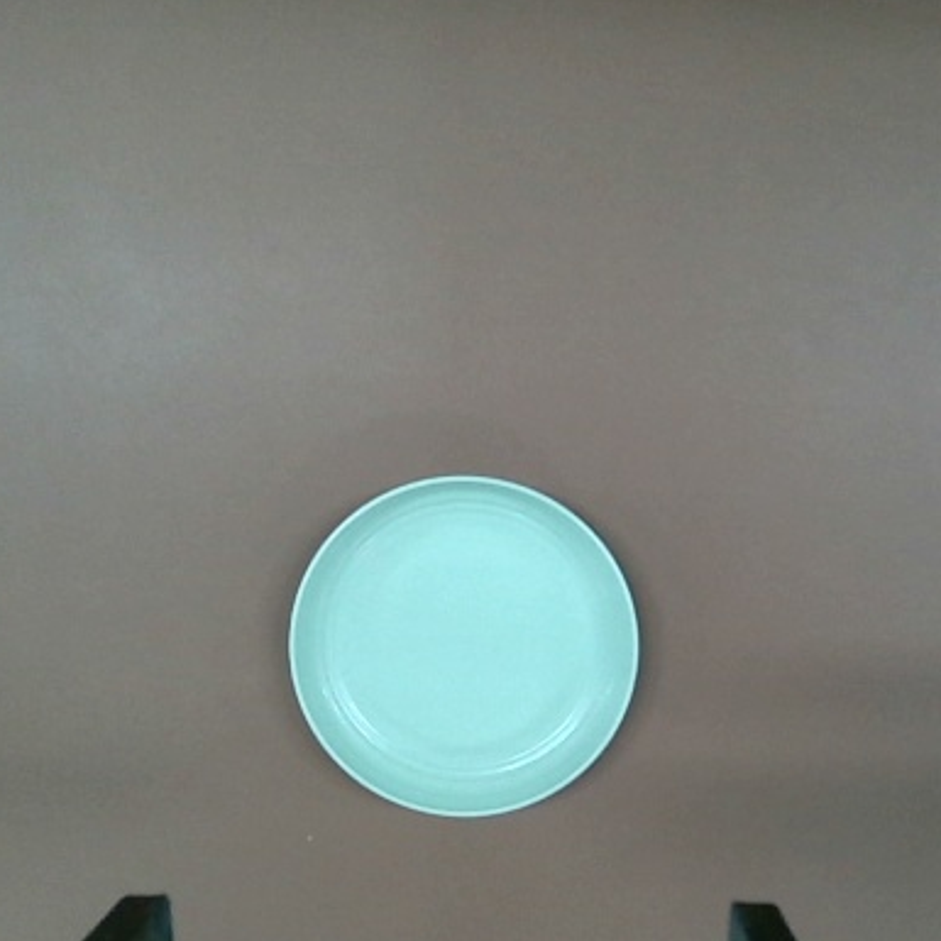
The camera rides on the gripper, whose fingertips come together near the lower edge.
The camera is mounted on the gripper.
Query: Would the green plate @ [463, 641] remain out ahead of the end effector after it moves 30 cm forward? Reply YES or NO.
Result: YES
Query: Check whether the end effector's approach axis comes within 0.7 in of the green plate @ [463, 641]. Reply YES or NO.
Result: NO
